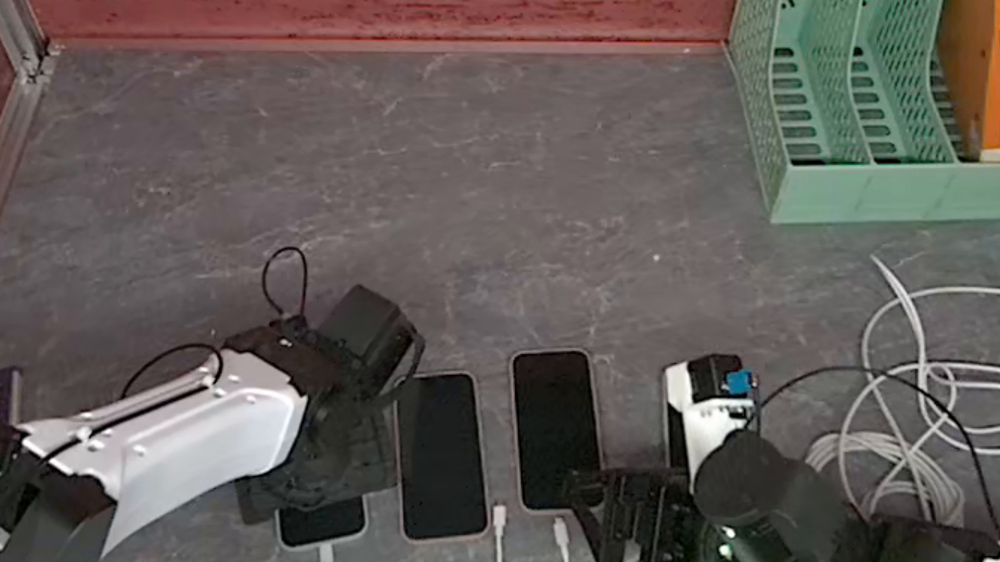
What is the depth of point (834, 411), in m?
0.957
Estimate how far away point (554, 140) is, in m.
1.152
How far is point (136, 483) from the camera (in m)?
0.506
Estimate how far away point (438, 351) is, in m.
0.990
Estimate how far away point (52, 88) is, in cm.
120.2
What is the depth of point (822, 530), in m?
0.600
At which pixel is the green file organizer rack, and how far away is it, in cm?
(825, 24), 118.1 cm
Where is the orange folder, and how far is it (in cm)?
(984, 82), 95.3 cm
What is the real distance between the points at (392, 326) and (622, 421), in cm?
28.2
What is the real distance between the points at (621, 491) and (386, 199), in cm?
47.3
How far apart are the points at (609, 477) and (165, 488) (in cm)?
30.1
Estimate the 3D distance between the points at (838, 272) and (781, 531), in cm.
49.5
